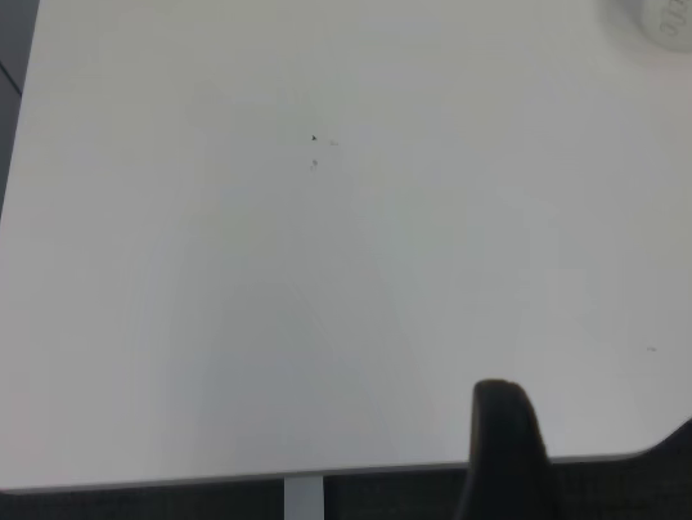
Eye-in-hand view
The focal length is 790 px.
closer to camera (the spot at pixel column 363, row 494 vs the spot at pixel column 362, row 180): spot at pixel column 362, row 180
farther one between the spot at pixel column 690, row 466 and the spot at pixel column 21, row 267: spot at pixel column 690, row 466
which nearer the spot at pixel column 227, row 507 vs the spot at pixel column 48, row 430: spot at pixel column 48, row 430
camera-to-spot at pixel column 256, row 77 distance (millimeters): 601
